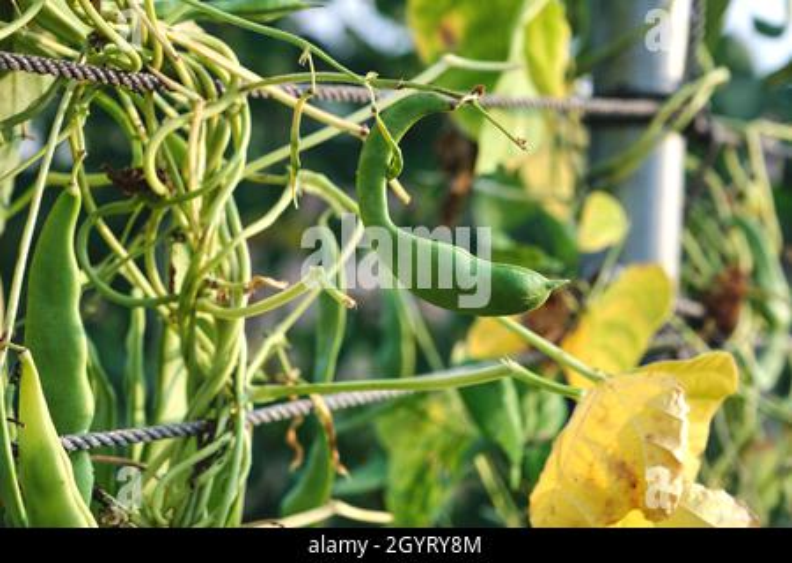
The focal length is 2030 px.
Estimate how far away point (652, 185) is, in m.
1.102
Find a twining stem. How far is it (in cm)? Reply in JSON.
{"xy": [418, 382], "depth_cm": 76.7}
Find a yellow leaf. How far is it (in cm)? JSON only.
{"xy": [616, 456], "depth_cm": 77.6}
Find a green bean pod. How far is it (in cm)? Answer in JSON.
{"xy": [60, 329], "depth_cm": 70.3}
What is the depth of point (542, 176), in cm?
115.2
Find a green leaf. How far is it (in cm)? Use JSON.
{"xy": [425, 456], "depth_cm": 102.8}
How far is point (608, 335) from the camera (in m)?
1.028
